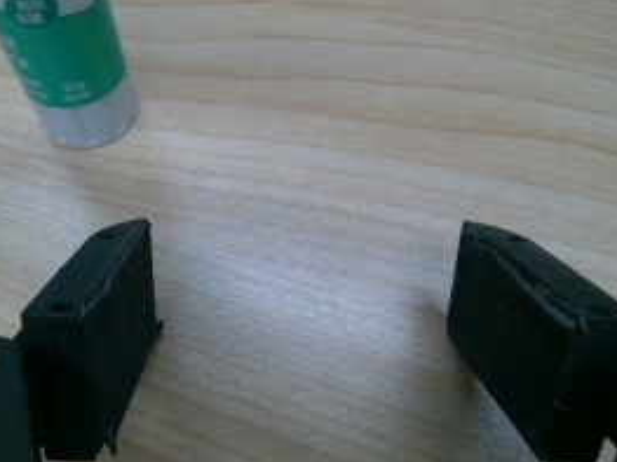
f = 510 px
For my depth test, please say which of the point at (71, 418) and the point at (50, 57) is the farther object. point at (50, 57)
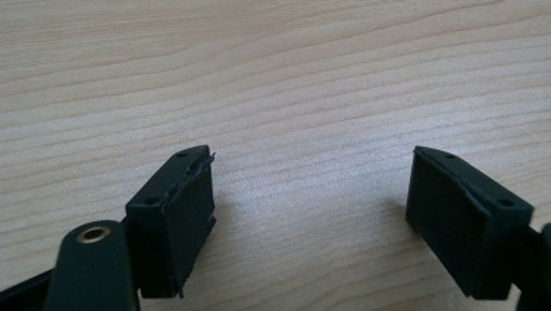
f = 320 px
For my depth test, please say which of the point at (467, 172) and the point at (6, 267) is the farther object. point at (6, 267)
